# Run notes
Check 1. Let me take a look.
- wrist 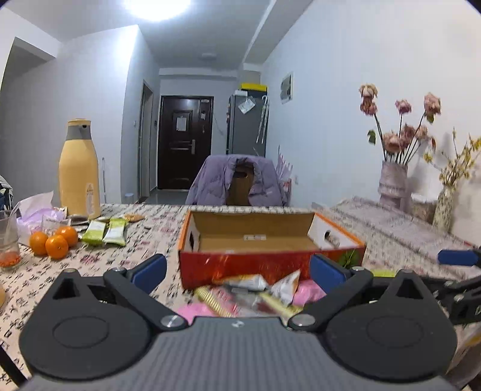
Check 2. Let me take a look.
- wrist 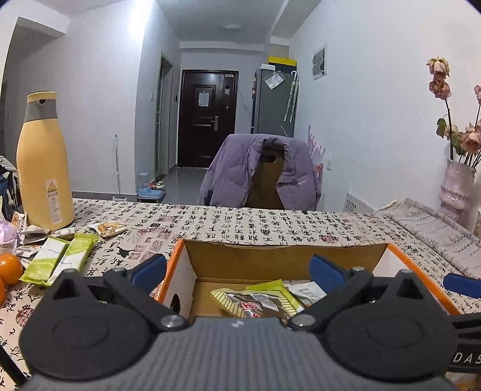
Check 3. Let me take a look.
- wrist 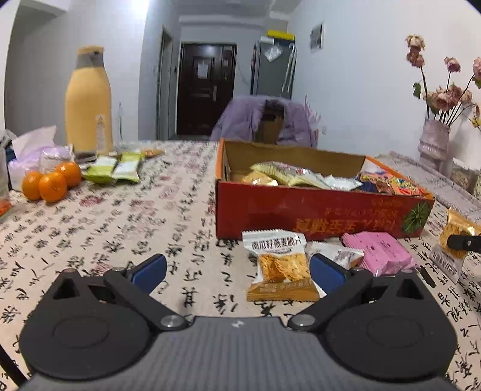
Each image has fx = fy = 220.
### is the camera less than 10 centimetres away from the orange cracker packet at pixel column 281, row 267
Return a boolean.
False

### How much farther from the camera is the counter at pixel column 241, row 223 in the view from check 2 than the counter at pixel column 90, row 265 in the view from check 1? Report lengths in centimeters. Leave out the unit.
16.6

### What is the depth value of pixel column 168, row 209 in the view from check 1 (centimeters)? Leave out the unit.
76.6

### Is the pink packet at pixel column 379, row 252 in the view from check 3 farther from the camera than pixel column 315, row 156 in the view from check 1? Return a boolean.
False

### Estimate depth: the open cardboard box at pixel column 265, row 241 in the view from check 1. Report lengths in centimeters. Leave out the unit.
54.7

